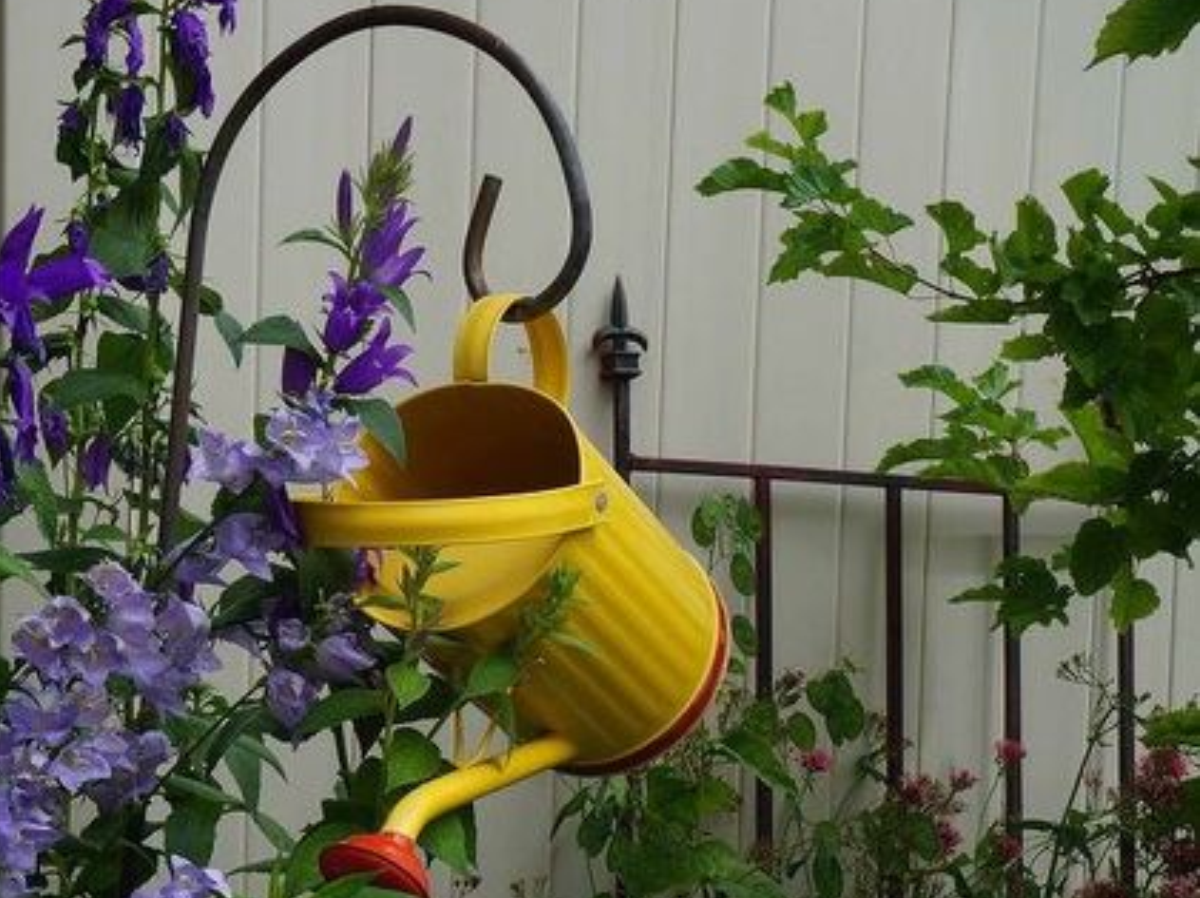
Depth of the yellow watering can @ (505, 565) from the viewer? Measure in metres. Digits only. 2.00
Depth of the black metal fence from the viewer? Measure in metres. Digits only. 2.73
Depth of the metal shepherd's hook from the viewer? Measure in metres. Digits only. 2.13
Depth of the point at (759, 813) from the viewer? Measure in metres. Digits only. 2.70
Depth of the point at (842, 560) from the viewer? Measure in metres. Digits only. 2.76
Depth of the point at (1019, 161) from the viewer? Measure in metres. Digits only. 2.78
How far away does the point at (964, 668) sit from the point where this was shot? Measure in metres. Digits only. 2.82
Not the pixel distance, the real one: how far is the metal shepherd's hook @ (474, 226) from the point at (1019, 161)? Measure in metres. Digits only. 0.80
